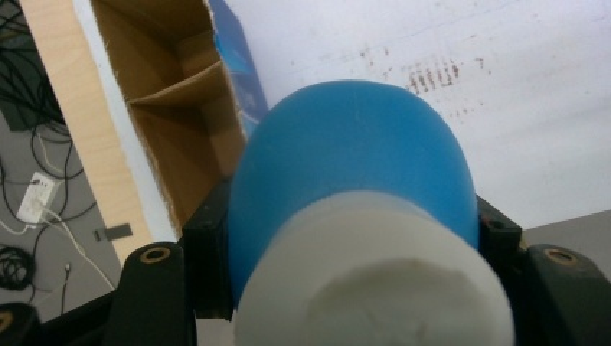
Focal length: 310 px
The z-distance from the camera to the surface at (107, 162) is 487 millimeters.
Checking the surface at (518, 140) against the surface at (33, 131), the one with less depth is the surface at (518, 140).
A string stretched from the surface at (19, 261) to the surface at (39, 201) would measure 280 millimeters.
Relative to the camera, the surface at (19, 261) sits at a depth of 1251 millimeters.
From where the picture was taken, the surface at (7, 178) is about 1198 millimeters away.
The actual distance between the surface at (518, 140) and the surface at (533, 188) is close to 71 millimeters.
